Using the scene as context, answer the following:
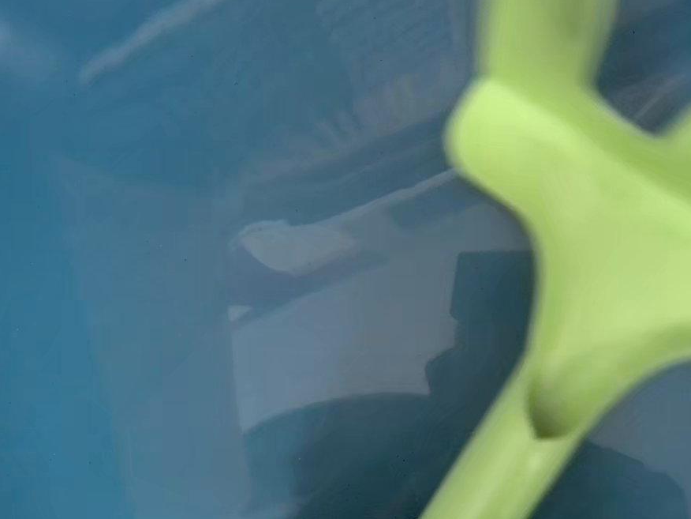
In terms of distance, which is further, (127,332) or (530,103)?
(127,332)

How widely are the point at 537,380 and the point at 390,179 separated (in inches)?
1.53

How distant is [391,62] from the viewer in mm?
91

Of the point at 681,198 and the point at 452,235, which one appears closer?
the point at 681,198

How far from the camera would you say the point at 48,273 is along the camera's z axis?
0.110 metres

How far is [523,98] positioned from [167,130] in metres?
0.064

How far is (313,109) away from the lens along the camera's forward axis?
0.095m

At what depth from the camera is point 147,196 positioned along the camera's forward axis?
104 mm

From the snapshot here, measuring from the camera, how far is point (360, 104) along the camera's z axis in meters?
0.093

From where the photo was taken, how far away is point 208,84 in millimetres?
101

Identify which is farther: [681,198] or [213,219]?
[213,219]

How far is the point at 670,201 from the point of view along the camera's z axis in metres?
0.069

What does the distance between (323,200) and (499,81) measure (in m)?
0.035

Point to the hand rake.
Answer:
[657, 238]

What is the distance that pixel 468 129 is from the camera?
7.7 cm

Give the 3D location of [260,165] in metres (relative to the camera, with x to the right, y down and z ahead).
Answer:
(-0.015, -0.015, 0.098)

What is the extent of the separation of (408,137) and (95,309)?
0.223ft

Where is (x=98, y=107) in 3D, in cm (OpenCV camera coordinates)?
(-4.6, -2.6, 10.6)
